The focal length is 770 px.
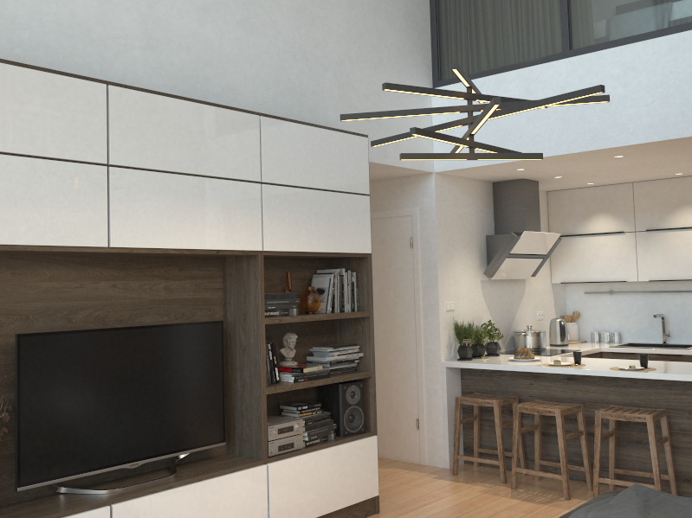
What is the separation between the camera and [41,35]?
370cm

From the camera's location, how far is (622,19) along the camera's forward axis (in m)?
5.41

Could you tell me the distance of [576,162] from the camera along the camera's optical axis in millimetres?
6023

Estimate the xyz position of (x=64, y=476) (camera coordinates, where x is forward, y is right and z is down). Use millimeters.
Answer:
(3556, -1309, 1011)

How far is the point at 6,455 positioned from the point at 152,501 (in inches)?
27.9

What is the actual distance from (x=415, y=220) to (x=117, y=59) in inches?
122

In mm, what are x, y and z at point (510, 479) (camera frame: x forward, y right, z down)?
(5866, 1233, 1656)

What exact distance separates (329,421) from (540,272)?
3.67m

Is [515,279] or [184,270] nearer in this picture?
[184,270]

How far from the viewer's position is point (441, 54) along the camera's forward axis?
6365mm

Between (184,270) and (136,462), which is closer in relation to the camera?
(136,462)

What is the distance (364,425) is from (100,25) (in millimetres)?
2899

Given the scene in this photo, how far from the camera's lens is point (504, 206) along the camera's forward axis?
7.00 meters

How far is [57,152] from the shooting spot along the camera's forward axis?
338cm

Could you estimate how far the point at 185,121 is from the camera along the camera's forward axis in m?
3.94

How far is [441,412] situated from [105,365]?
3287 mm

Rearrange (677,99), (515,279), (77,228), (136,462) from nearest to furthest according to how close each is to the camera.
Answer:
(77,228) → (136,462) → (677,99) → (515,279)

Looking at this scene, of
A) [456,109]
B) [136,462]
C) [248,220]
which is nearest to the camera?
[456,109]

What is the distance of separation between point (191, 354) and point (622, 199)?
16.1 ft

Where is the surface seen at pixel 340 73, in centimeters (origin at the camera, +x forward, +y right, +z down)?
(547, -4, -133)

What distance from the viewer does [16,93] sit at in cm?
324

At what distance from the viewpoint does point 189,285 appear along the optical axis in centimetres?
433
